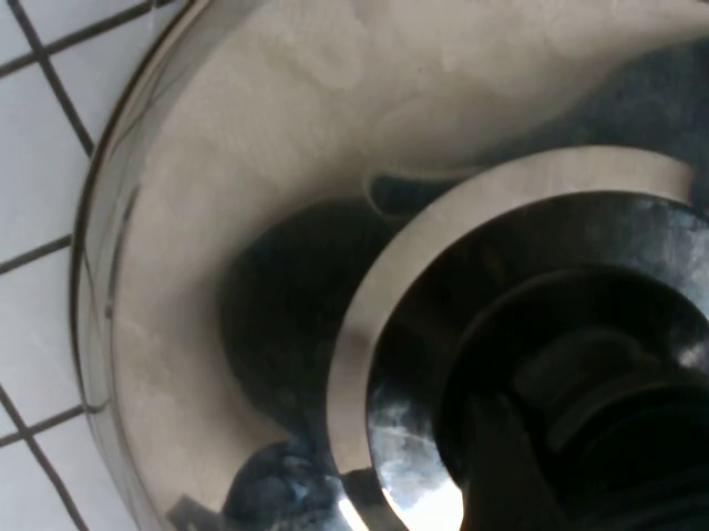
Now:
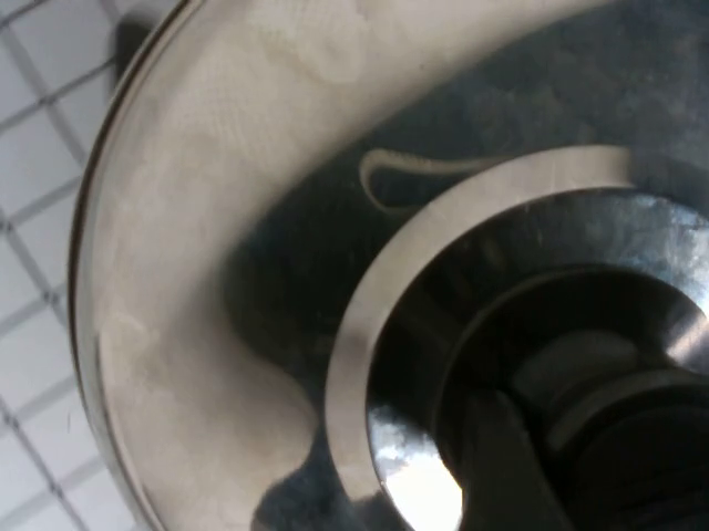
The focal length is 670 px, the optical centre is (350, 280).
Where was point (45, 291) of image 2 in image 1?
out of view
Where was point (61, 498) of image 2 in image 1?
out of view
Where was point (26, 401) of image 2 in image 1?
out of view
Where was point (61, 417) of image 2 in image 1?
out of view
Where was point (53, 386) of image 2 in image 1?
out of view
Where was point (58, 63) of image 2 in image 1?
out of view
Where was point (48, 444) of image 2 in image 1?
out of view
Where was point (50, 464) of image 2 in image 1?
out of view
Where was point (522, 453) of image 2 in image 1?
on the gripper
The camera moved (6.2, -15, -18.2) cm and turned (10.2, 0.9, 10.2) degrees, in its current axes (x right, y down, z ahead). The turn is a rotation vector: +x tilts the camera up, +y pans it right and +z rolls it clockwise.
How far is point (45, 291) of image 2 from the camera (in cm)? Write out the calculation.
Same point in image 1: out of view, so can't triangulate
Estimated depth ≈ 31.2 cm
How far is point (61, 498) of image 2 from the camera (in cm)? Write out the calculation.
Same point in image 1: out of view, so can't triangulate
Estimated depth ≈ 31.5 cm
